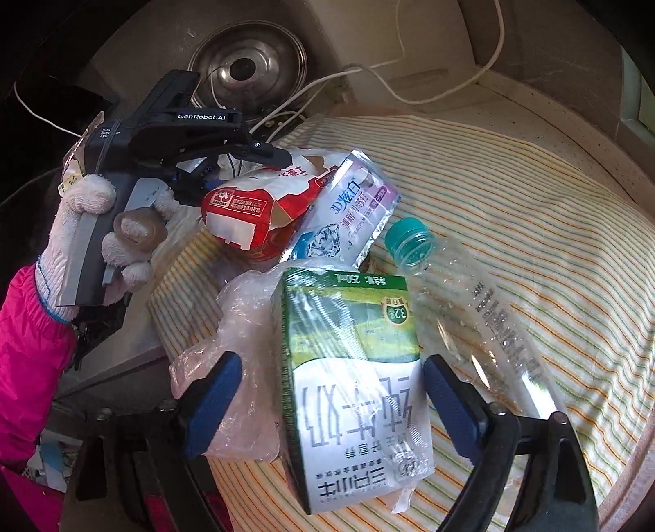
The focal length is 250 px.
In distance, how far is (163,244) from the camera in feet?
1.396

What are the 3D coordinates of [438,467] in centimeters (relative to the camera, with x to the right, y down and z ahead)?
(6.3, 10.7, 10.8)

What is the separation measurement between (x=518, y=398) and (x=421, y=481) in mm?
75

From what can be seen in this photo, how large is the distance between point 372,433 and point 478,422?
45 mm

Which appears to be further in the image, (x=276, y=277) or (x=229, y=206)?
(x=229, y=206)

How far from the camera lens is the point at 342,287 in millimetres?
112

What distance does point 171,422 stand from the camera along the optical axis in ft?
0.197

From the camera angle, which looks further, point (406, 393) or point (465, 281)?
point (465, 281)

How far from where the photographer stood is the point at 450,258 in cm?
17.7

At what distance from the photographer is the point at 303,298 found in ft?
0.347

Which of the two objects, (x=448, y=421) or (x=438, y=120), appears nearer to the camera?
(x=448, y=421)

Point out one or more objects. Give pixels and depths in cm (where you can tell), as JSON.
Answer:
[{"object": "clear bottle", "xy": [471, 303]}, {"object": "green milk carton", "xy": [352, 384], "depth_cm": 9.5}, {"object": "silver toothpaste box", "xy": [348, 217], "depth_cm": 17.2}, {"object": "striped cloth", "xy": [512, 196], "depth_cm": 18.0}]

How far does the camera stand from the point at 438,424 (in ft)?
0.401

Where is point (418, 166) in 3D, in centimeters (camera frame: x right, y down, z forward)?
(9.6, -12.6, 24.0)

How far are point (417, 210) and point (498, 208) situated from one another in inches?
3.01

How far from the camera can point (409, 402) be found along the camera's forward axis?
100 millimetres

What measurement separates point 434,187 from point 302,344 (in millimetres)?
203

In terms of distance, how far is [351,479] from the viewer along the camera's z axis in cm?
8.0
